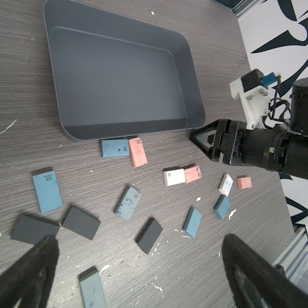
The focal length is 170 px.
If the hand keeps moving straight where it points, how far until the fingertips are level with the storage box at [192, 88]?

31.7 centimeters

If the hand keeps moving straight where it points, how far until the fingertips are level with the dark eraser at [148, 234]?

12.2 centimeters

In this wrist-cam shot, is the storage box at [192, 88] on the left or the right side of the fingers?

right

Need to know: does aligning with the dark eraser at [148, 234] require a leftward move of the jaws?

no

